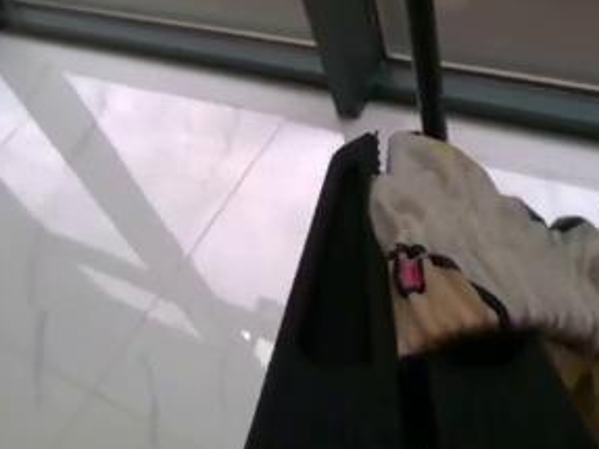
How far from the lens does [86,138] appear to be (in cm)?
178.1

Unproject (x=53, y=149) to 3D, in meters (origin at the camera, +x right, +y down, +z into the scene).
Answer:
(-0.651, -0.199, 1.787)

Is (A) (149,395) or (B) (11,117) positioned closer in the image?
(A) (149,395)

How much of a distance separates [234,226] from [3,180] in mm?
683

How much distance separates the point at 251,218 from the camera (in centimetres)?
149.5

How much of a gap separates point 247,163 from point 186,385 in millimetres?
555

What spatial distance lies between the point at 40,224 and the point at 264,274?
0.587 metres

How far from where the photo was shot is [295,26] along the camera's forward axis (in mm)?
1644

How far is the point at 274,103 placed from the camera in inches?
67.70

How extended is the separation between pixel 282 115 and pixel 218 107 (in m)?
0.184

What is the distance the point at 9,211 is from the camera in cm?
166.7

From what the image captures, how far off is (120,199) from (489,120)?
0.880 metres

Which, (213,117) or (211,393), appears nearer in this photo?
(211,393)

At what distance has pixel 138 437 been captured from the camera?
4.059ft

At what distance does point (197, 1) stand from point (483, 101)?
0.784m

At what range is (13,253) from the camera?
1.567 m

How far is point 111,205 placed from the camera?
1598 millimetres

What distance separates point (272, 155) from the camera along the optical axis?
5.260 ft

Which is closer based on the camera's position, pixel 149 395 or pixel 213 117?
pixel 149 395

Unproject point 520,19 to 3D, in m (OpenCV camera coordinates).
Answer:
(0.449, -0.417, 1.339)

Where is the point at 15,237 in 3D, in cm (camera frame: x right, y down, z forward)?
(-66.5, 2.8, 160.1)
